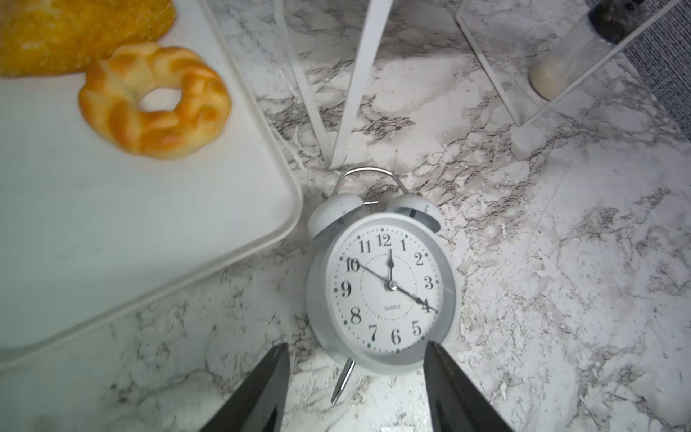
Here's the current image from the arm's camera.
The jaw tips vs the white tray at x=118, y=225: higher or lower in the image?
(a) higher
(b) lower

(b)

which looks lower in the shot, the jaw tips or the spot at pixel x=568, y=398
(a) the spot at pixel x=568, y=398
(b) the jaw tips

(a)

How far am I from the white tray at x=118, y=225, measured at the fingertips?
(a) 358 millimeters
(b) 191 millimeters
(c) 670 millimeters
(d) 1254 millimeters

(b)

